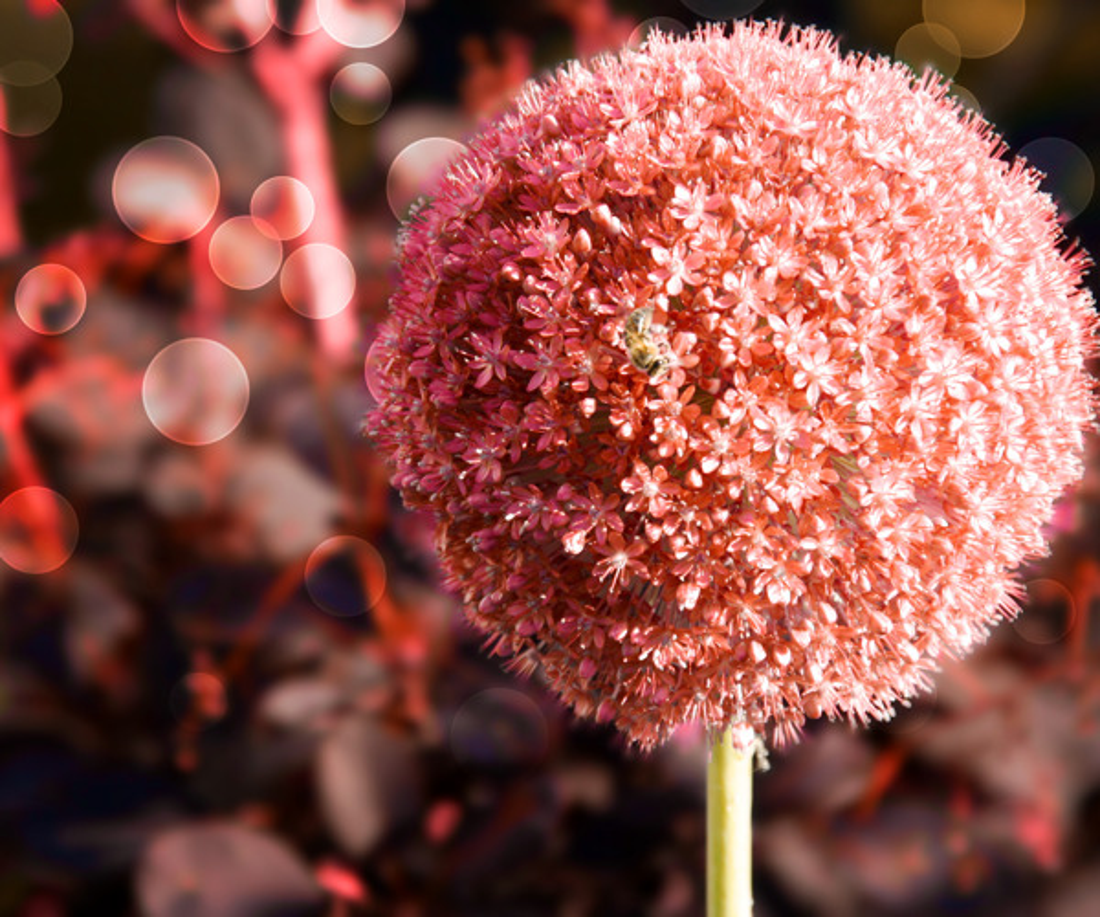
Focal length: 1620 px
Prompt: Now find how far the surface at (869, 386) is from the blurred leaf at (365, 782). Give it in inches. Answer in JSON.
Response: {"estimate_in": 9.6}

Prompt: How far off is the blurred leaf at (365, 782) from whoever took this picture in inches? Answer in JSON.
Response: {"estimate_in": 21.1}

Prompt: Of the surface at (66, 204) and the surface at (945, 785), which has the smaller depth? Answer in JSON.
Response: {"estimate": "surface at (945, 785)"}

Prompt: By what amount is the surface at (402, 672) deeper than the surface at (869, 386) in inches? Answer in JSON.
Response: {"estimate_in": 8.3}

